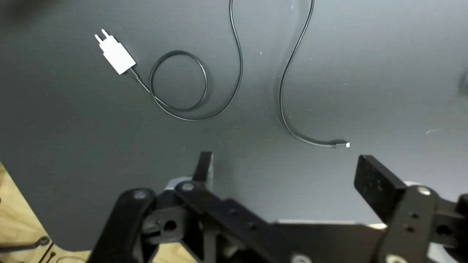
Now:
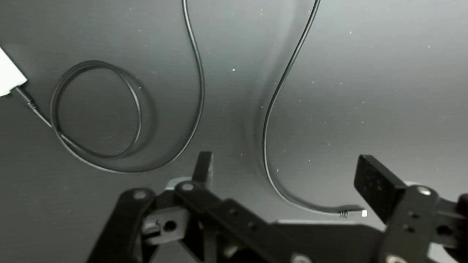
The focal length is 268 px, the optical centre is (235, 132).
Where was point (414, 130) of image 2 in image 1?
[379, 89]
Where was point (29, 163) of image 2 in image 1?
[134, 115]
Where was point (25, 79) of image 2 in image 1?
[134, 63]
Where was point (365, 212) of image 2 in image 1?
[348, 144]
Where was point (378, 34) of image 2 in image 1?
[352, 27]
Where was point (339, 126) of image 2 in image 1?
[329, 87]
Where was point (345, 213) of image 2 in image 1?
[334, 144]
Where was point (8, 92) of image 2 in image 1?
[125, 70]
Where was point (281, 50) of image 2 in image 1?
[291, 39]
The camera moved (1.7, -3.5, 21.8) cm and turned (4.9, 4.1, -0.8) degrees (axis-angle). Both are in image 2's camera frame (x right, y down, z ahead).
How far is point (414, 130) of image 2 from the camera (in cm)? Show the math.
Same point in image 1: (379, 89)
Lens distortion: small
Without the rotation = (379, 89) rotated by (-4.9, -4.1, 0.8) degrees = (354, 115)
Shift in x = 354 - 414 = -60 px
Pixels from centre = 354 - 235 = 119 px
Depth = (focal length * move right - pixels from centre * move ahead) / shift = (268 * 1.7 - 119 * 21.8) / (-60) = (455.6 - 2594.2) / (-60) = -2138.6 / (-60) = 35.6 cm
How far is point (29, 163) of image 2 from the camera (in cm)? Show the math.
Same point in image 1: (134, 115)
Lens distortion: small
Without the rotation = (134, 115) rotated by (-4.9, -4.1, 0.8) degrees = (112, 136)
Shift in x = 112 - 29 = 83 px
Pixels from centre = 112 - 235 = -123 px
Depth = (focal length * move right - pixels from centre * move ahead) / shift = (268 * 1.7 - (-123) * 21.8) / 83 = (455.6 - (-2681.4)) / 83 = 3137 / 83 = 37.8 cm
